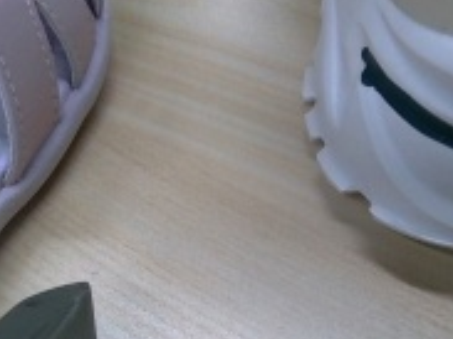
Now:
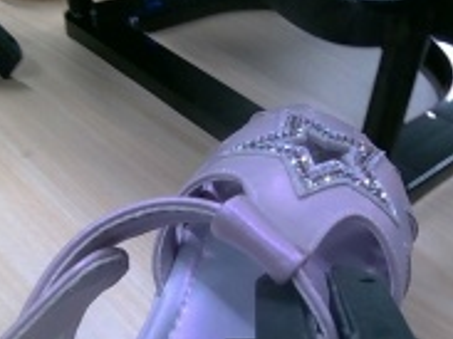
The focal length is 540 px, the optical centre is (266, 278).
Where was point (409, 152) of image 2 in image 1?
out of view
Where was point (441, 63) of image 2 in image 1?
out of view
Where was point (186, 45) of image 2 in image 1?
out of view
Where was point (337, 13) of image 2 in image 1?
out of view
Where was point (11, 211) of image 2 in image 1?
out of view
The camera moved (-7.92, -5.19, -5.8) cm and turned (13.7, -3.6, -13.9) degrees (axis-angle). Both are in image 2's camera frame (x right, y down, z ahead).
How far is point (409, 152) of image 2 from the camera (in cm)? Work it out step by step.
Match in image 1: out of view, so can't triangulate
Depth by eye: about 28.5 cm
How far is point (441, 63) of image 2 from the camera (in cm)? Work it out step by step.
Match in image 1: out of view, so can't triangulate
Depth by eye: about 36.3 cm
